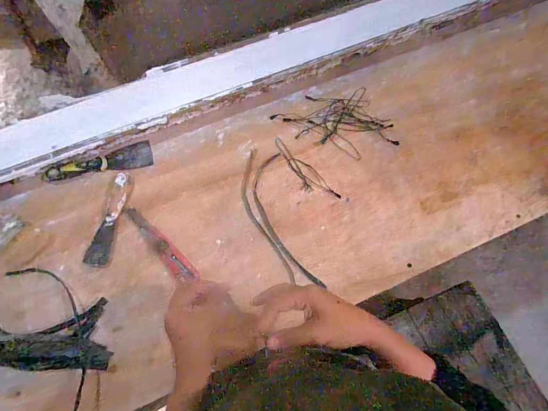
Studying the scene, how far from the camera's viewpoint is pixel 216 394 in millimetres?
350

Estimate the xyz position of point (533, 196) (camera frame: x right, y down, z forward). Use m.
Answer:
(0.500, -0.017, 0.614)

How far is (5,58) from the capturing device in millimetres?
1648

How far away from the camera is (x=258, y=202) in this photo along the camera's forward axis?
59.3 cm

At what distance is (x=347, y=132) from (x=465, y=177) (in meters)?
0.245

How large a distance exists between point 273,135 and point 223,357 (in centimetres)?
42.5

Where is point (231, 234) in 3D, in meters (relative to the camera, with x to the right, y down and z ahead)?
(-0.077, 0.053, 0.571)

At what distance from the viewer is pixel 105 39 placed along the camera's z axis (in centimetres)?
131.3

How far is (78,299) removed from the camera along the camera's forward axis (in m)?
0.523

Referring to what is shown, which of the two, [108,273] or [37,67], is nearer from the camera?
[108,273]

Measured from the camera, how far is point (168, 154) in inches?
24.66

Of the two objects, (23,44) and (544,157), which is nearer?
(544,157)

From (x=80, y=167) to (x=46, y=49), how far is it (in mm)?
1526

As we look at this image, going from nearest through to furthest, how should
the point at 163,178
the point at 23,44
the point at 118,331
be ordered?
1. the point at 118,331
2. the point at 163,178
3. the point at 23,44

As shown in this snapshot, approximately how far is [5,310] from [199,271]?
0.315 metres

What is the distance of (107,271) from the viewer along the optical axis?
547 mm

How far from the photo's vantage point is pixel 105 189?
58.9 centimetres

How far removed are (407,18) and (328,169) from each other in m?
0.595

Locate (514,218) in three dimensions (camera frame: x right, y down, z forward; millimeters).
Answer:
(444, 24, 589)

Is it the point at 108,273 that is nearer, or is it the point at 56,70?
the point at 108,273

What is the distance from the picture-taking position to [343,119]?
25.82 inches

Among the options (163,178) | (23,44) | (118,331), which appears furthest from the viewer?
(23,44)

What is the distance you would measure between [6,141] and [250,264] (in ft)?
1.718
